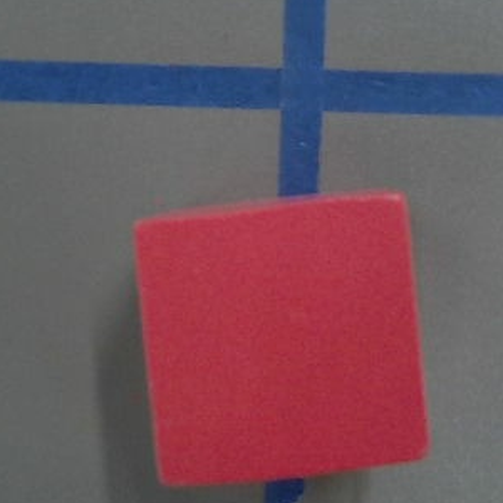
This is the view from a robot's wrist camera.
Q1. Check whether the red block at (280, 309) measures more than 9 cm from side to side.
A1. no

